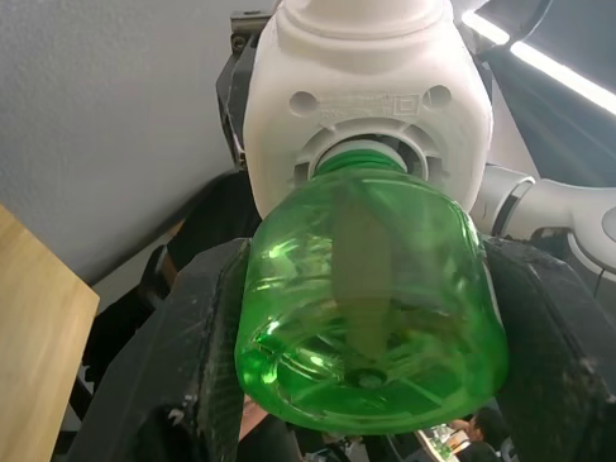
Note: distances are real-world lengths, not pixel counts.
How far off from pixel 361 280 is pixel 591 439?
3.5cm

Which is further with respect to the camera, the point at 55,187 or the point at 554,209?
the point at 55,187

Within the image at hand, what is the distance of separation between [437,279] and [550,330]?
1.7cm

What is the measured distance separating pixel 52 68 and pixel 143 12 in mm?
133

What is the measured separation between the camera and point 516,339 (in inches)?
3.03

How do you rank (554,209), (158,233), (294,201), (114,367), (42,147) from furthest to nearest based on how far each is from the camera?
(158,233), (42,147), (554,209), (294,201), (114,367)

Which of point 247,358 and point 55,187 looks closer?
point 247,358

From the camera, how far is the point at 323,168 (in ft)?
0.34

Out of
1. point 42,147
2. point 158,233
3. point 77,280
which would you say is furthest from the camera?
point 158,233

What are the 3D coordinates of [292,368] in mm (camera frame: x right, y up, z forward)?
(-2, -21, 77)

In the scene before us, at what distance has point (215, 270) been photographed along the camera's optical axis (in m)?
0.08

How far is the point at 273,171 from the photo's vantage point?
4.34 inches

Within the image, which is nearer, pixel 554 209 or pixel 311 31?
pixel 311 31

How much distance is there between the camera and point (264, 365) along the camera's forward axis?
0.08 meters

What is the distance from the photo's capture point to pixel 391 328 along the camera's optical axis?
0.237ft

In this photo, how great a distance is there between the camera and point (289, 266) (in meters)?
0.08

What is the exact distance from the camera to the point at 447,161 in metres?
0.11

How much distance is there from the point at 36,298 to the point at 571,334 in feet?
1.50

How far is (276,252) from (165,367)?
1.04 inches

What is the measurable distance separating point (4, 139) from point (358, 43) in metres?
0.70

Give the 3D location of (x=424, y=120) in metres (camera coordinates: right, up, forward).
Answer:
(0.024, 0.022, 0.100)

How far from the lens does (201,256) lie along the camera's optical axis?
0.288 ft

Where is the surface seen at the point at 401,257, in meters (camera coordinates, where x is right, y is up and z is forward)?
(0.014, -0.004, 0.075)
